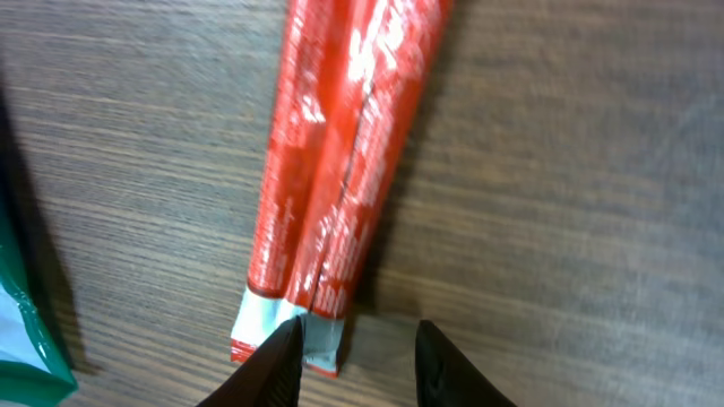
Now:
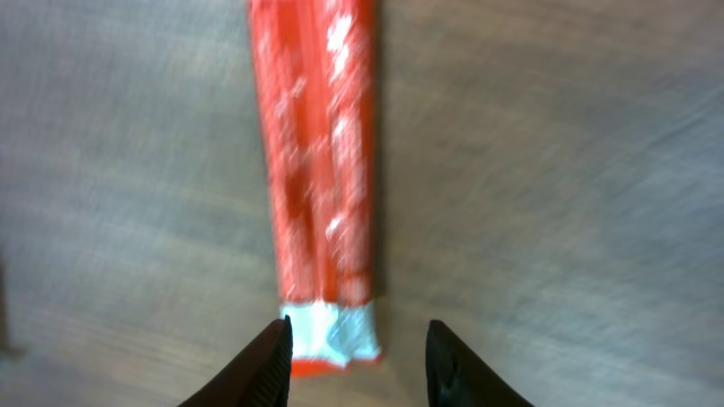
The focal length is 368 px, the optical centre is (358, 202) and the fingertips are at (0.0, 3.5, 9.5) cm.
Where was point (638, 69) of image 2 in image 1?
out of view
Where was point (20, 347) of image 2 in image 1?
[96, 367]
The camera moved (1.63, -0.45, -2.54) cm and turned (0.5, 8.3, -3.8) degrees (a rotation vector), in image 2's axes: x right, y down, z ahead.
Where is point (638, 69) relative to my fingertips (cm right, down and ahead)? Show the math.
Match in image 1: out of view, so can't triangulate
Depth by eye ≈ 8.5 cm
Right of the camera = (x - centre x) · depth / focal length = (638 - 358) · 8.5 / 368 = 6.5 cm
Down from the camera = (y - centre y) · depth / focal length = (69 - 202) · 8.5 / 368 = -3.1 cm
From the fingertips = (right, down, depth) - fingertips = (6.5, -3.1, 8.5) - (0.0, 3.5, 9.5) = (6.5, -6.6, -1.0) cm
Between the fingers? no
